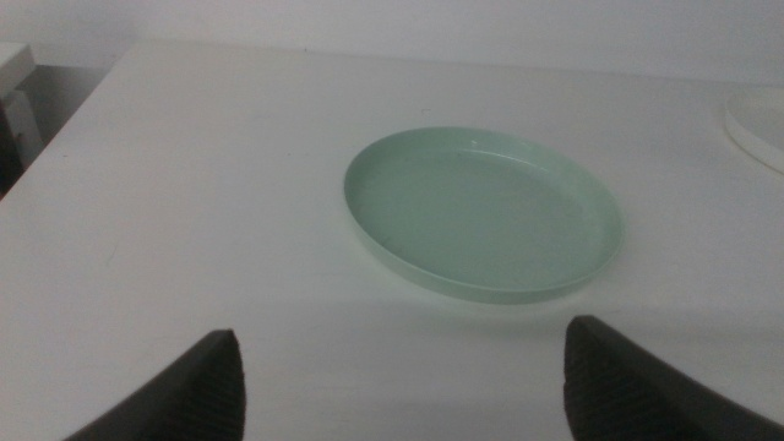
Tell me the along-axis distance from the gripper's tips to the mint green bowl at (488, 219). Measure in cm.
24.8 cm
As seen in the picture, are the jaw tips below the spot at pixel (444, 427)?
no
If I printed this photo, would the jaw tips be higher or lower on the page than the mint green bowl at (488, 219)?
lower
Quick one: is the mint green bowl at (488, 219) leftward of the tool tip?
no
